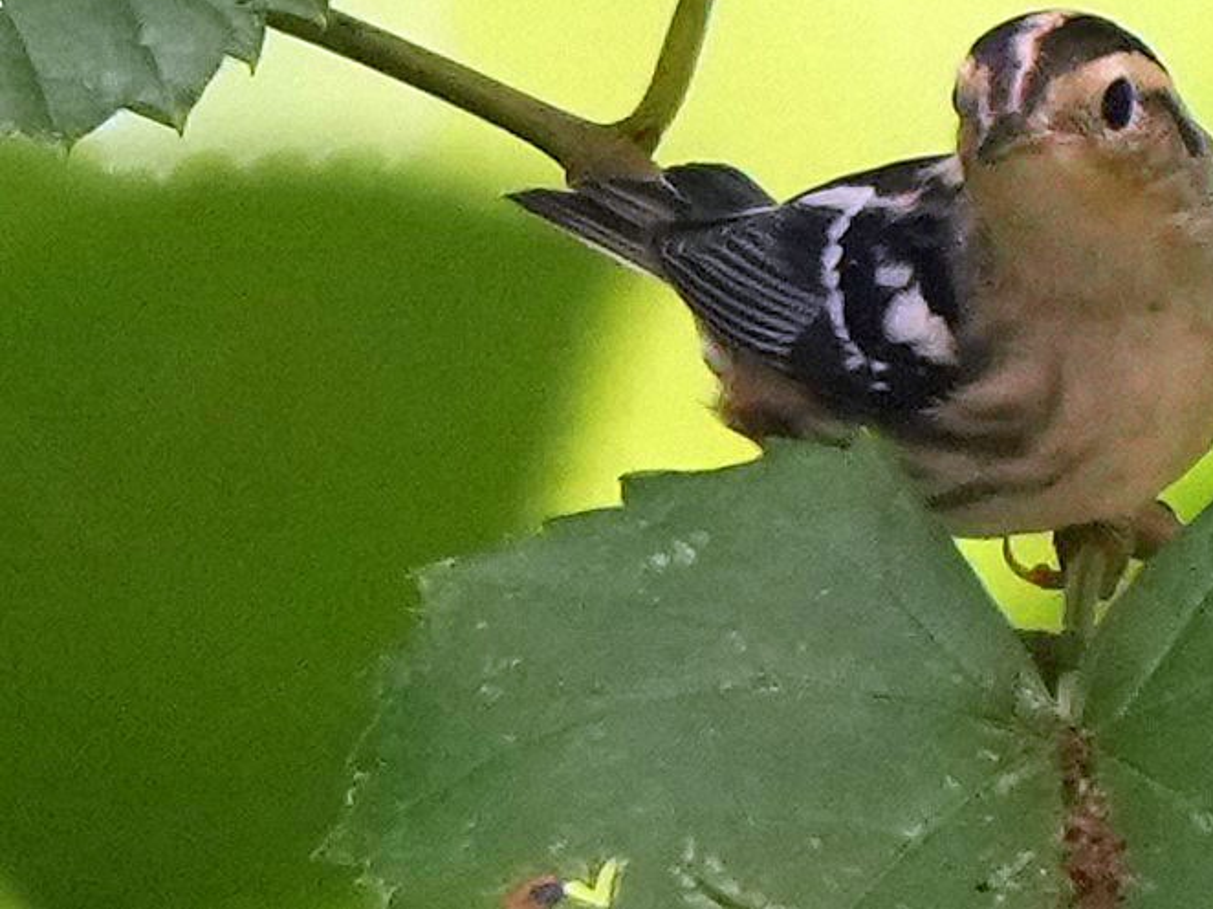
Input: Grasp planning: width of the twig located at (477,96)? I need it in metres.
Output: 0.004 metres
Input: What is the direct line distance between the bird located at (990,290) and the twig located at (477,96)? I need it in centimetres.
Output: 6.7 centimetres
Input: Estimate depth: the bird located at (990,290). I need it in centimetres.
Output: 33.0 centimetres
